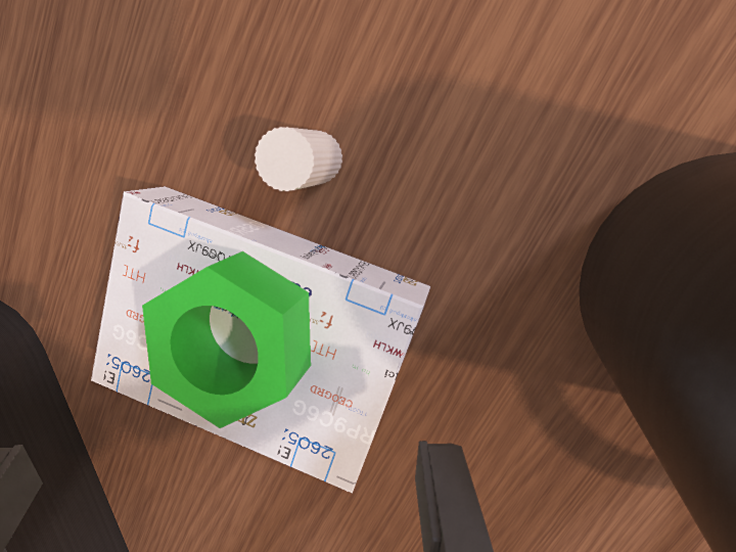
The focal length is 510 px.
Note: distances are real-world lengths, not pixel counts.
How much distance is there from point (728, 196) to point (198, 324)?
0.13 m

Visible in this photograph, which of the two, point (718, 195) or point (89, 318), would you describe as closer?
point (718, 195)

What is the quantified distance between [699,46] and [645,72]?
0.01 m

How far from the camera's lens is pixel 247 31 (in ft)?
0.49

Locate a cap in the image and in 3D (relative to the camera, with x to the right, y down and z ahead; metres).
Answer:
[296, 157], at (-0.018, -0.030, 0.128)

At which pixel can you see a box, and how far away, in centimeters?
[341,329], 14.3 centimeters

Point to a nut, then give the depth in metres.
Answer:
(200, 357), 0.143 metres

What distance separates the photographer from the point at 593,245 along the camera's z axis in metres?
0.14

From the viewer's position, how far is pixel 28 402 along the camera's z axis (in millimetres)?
184

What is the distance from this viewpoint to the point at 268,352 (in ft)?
0.41

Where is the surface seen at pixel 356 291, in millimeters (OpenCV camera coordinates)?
(-3, 4, 140)

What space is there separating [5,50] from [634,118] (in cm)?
19.7

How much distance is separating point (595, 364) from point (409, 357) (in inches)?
2.23

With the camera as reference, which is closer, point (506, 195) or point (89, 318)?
point (506, 195)

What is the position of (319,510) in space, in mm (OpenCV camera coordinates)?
(-18, 87, 187)

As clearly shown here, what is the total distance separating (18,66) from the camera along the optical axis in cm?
16.9

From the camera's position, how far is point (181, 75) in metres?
0.16

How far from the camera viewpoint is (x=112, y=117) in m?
0.17

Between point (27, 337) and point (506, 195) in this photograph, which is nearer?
point (506, 195)

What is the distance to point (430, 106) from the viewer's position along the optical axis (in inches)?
5.72
